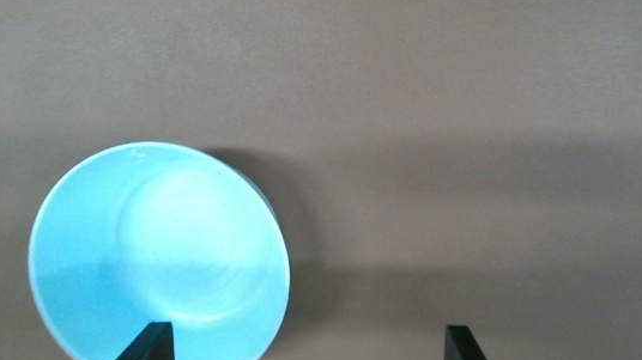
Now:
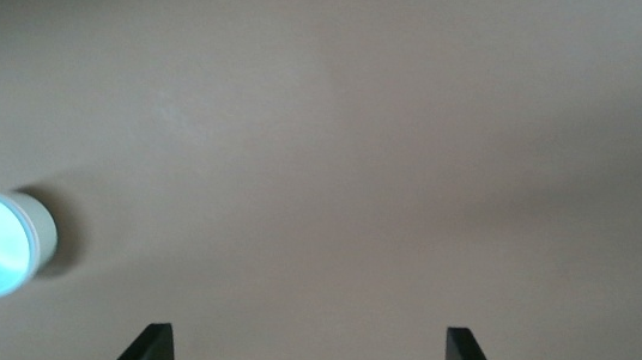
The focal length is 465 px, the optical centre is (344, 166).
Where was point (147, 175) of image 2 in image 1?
out of view
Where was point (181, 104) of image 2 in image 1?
[35, 96]
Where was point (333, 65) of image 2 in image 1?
[374, 141]
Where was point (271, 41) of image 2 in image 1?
[267, 44]
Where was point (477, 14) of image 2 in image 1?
out of view
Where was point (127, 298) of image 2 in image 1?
out of view
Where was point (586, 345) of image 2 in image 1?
out of view
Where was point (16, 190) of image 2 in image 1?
out of view
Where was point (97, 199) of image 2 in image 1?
out of view
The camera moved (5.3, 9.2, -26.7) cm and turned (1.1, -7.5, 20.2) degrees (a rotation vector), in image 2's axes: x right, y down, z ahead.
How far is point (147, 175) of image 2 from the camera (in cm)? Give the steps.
In image 1: out of view, so can't triangulate
Depth ≈ 54.9 cm
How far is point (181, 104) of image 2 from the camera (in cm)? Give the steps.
In image 1: (35, 96)
Lens distortion: small
Corrected for the turn = (35, 96) rotated by (-1.1, 7.5, -20.2) degrees = (112, 202)
Shift in y = 202 − 104 = 98 px
Pixels from centre = 202 − 166 = 36 px
Depth = (focal length × move down − pixels from centre × move ahead) / shift = (465 × 9.2 − 36 × (-26.7)) / 98 = (4278 − (-961.2)) / 98 = 5239.2 / 98 = 53.5 cm
